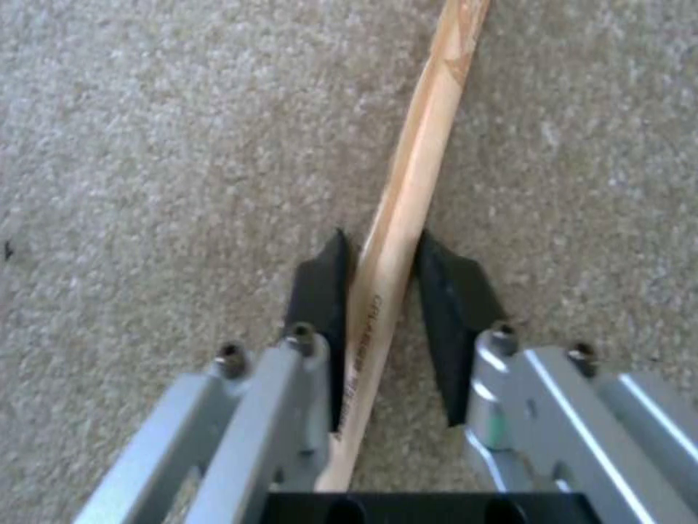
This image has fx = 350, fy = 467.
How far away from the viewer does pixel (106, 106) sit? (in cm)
Estimated at 13.3 centimetres.
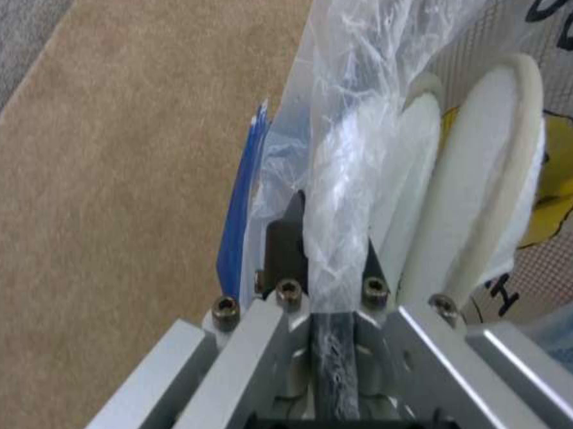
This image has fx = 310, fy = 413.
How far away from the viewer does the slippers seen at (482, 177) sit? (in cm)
Estimated at 14.6 centimetres.
